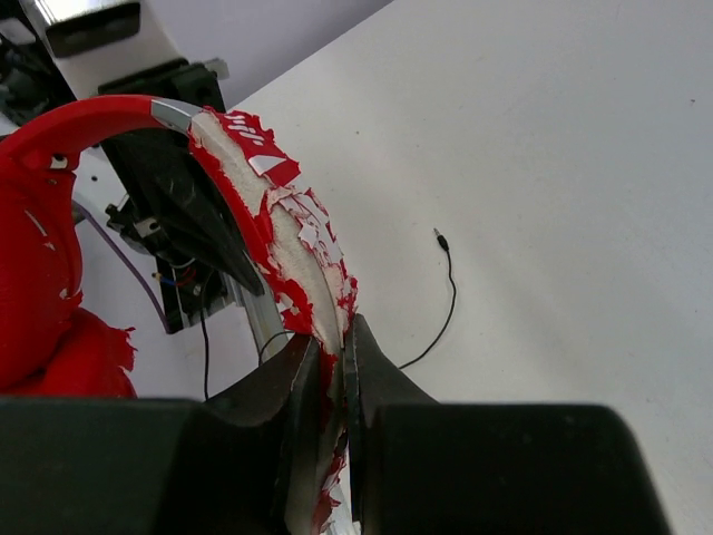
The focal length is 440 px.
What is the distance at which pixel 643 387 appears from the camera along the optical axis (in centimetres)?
37.3

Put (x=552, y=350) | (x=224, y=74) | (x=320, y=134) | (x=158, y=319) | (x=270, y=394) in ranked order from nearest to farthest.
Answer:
(x=270, y=394) → (x=224, y=74) → (x=552, y=350) → (x=158, y=319) → (x=320, y=134)

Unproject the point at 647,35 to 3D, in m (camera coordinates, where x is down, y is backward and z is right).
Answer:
(-0.297, -0.537, 0.362)

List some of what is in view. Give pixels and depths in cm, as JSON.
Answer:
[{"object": "headband", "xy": [273, 240], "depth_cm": 11.5}]

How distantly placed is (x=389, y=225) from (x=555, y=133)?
229mm

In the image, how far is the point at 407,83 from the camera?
663mm

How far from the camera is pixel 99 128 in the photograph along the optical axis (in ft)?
0.47

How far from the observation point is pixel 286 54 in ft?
2.65

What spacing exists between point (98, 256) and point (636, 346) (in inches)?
31.26

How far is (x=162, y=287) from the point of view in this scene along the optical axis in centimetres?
64.4

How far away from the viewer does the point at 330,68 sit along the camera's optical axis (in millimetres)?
755

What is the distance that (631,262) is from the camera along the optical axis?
42.4 cm

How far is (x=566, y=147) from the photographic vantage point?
0.51m

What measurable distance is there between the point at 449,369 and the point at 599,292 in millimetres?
164

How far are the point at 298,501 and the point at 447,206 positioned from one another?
0.48 meters

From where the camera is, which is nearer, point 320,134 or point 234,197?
point 234,197

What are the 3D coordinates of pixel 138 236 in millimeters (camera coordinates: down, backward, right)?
(-48, -554, -278)

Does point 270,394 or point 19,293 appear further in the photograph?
point 19,293
